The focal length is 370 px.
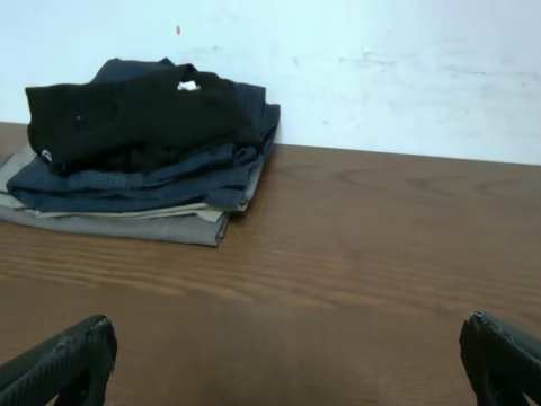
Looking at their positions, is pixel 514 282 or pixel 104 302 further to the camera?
pixel 514 282

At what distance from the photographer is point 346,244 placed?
0.388m

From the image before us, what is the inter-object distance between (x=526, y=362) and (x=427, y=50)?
53.3 centimetres

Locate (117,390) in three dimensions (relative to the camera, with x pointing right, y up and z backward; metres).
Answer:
(-0.102, -0.125, -0.248)

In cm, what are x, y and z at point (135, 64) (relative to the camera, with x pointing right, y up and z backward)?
(-18.1, 18.7, -50.3)

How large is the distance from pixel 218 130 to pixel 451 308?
11.53 inches

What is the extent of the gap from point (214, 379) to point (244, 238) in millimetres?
160

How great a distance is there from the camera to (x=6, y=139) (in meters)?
0.580

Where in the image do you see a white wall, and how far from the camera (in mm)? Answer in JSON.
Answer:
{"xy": [435, 68], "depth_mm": 517}

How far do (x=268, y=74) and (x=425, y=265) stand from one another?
13.81 inches

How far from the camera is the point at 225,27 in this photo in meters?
0.517

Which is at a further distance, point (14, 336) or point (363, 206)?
point (363, 206)

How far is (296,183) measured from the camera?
0.496m

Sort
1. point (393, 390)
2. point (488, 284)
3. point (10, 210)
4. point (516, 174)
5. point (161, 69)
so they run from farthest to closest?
point (516, 174), point (161, 69), point (10, 210), point (488, 284), point (393, 390)

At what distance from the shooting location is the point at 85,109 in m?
0.394

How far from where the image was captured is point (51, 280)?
332mm

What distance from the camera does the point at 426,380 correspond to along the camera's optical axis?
259 mm

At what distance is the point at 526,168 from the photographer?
0.567m
